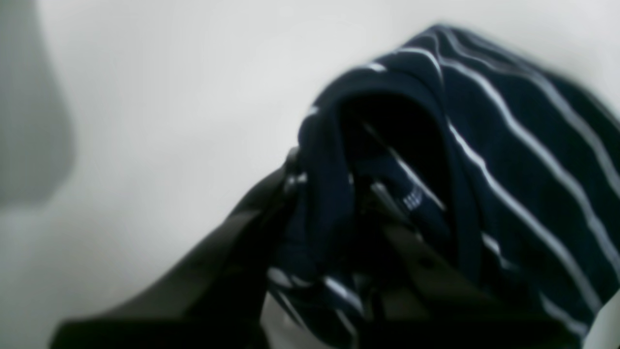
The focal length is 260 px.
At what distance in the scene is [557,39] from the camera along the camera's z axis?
0.182 m

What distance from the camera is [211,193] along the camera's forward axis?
19.1 cm

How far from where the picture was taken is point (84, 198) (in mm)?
200

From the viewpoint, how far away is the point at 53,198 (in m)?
0.203

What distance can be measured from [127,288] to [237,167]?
0.114 metres

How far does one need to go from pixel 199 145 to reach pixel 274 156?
6.0 centimetres

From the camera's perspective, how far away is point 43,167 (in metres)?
0.209

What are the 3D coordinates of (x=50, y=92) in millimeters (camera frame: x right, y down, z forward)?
(-230, -74, 224)

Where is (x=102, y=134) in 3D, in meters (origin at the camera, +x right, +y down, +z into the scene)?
(-0.171, -0.034, 0.210)

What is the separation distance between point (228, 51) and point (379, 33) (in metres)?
0.121

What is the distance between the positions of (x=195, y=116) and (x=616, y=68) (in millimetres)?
304

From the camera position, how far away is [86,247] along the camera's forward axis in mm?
192

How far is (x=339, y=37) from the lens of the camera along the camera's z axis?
0.204 metres

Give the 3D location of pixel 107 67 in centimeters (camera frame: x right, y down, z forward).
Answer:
(-17.8, -9.4, 22.3)

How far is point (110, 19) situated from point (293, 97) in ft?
0.616

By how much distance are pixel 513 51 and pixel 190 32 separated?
0.248 meters

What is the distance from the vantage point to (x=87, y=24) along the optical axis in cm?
23.3

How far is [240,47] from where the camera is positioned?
214 millimetres
